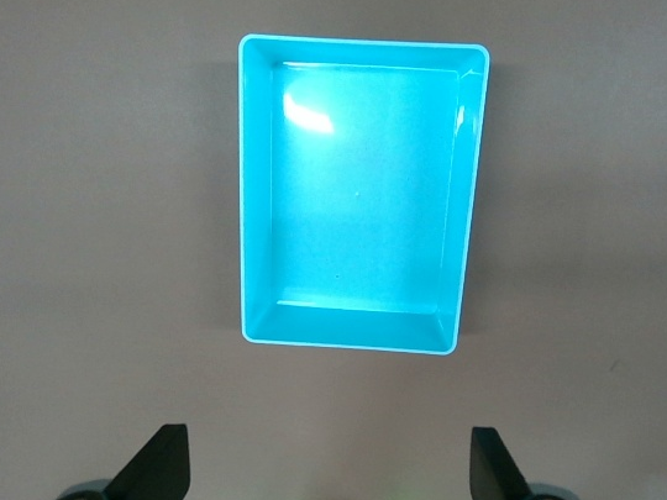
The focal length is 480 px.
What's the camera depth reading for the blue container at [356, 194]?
59.8 cm
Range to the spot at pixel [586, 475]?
66.2 cm
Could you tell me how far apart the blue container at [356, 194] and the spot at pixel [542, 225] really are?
23.6 cm
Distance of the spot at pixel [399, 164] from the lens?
58.5 cm
